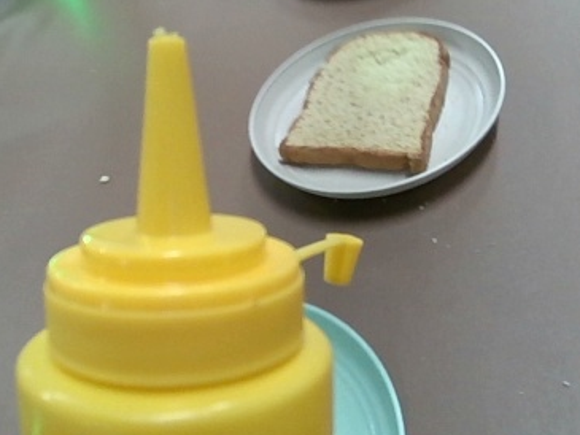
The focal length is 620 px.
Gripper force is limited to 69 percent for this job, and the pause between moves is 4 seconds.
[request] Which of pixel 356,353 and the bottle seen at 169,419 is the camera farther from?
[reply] pixel 356,353
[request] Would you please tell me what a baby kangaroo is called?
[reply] A baby kangaroo is called a joey.
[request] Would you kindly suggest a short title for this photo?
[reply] Tabletop sandwich preparation
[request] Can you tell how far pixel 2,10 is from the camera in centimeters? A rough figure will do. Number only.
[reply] 88
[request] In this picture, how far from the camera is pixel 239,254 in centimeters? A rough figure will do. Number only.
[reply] 9
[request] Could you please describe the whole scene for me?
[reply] A yellow squeeze bottle with a pointed nozzle stands in the foreground, with part of a teal plate visible behind it. Farther back, a slice of bread rests on a light-coloured plate. The surface is a plain greyish brown with a few crumbs on it.
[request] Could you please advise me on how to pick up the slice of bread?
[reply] Grip it lightly by its crust edges so that the soft middle isn't squashed or torn.
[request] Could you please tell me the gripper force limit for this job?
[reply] 69 percent
